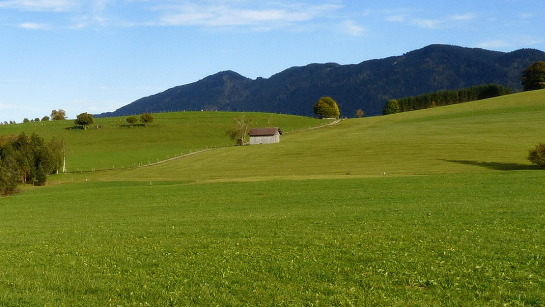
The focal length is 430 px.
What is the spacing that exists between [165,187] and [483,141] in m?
54.8

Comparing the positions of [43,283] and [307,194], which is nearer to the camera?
[43,283]

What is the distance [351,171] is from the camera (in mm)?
58281

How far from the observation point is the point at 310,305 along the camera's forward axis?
9.32 meters

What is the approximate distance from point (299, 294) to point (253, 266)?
8.52 ft

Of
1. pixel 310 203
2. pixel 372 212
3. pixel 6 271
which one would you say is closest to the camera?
pixel 6 271

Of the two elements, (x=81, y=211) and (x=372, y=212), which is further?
(x=81, y=211)

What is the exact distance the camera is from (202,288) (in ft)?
34.3

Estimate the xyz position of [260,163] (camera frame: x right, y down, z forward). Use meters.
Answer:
(-2.09, 1.80, 74.31)

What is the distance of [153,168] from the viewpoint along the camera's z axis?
259ft

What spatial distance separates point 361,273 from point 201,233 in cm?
834

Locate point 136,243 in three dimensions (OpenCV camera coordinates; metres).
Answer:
(-5.13, 3.41, 16.14)

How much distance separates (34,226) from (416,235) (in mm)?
20107

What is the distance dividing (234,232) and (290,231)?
7.53 feet

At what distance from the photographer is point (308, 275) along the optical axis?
1116cm

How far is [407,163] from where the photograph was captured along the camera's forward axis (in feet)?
200

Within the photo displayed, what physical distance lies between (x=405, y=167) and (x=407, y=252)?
47.2 metres

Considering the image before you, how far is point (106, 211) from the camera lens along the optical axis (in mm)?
30438

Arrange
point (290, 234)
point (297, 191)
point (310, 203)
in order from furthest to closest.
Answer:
point (297, 191) → point (310, 203) → point (290, 234)

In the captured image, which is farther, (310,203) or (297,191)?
(297,191)

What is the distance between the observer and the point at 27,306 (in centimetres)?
962

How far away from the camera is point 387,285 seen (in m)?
10.3

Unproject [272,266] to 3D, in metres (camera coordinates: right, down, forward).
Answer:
(-0.01, 3.19, 12.04)
